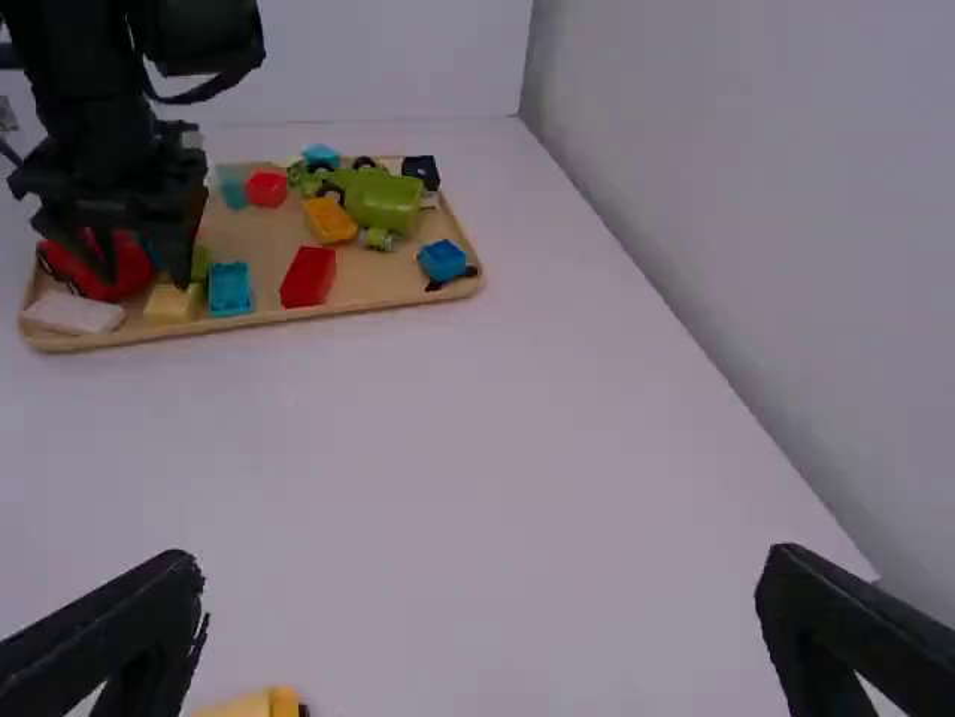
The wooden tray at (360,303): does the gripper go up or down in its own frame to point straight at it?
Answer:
Down.
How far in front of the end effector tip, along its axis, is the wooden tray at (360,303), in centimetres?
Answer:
About 40.4 centimetres.
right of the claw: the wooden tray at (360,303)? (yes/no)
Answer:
No.
